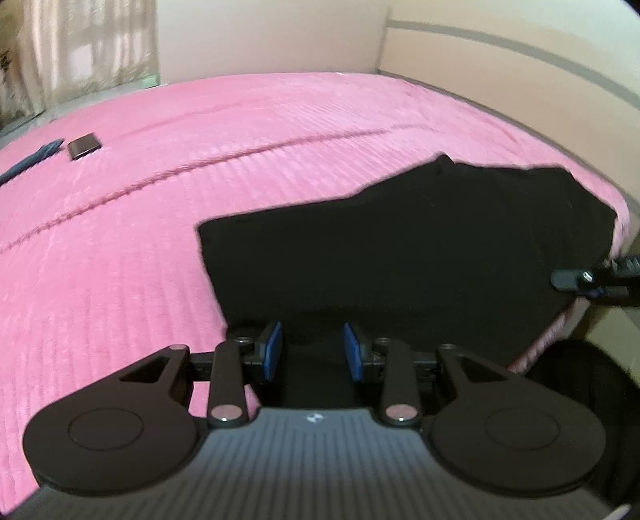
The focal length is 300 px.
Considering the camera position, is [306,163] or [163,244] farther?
[306,163]

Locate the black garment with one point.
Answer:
[400,256]

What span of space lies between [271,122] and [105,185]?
1.093 ft

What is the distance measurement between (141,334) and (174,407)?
16.5 cm

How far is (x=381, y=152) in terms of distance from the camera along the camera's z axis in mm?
446

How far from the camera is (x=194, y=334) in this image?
0.650 feet

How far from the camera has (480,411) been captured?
6.0 cm

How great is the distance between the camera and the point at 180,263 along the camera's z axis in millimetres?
249

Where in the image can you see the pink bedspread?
(160, 224)

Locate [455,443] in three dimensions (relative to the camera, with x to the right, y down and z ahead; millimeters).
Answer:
(31, 39, 51)

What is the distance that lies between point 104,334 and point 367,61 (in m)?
1.738

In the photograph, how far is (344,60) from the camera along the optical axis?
50.80 inches

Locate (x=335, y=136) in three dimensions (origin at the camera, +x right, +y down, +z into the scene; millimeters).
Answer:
(33, -230, 488)

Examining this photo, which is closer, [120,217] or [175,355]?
[175,355]

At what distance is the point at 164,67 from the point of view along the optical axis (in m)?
0.916

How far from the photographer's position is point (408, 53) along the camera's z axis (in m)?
1.255

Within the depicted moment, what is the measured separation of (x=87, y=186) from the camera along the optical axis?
0.351 m

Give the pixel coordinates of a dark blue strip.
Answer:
(32, 159)

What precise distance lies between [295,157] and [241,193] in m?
0.121

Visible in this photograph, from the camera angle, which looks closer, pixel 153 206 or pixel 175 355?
pixel 175 355
